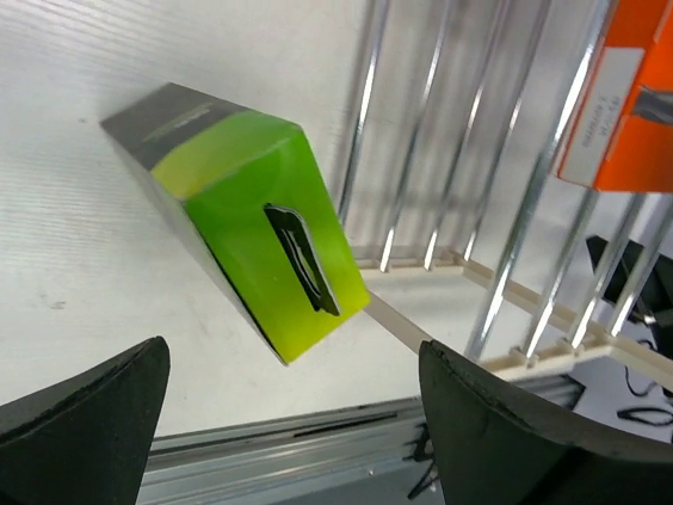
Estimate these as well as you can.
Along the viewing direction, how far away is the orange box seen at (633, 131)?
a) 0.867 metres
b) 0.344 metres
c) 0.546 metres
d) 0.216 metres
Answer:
d
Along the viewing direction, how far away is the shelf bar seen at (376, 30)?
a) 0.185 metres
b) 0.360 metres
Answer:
b
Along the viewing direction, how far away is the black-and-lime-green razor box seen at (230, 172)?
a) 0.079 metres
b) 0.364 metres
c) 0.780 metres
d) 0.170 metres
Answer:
d
